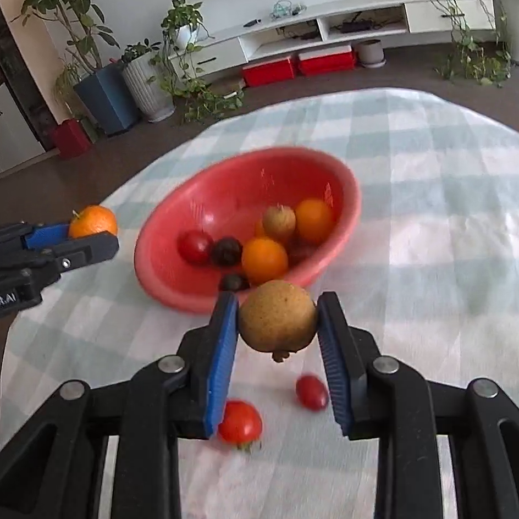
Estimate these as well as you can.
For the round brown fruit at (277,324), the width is 2.9 centimeters.
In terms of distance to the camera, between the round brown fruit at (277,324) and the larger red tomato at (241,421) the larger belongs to the larger red tomato.
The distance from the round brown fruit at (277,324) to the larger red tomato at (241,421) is 10.8 centimeters.
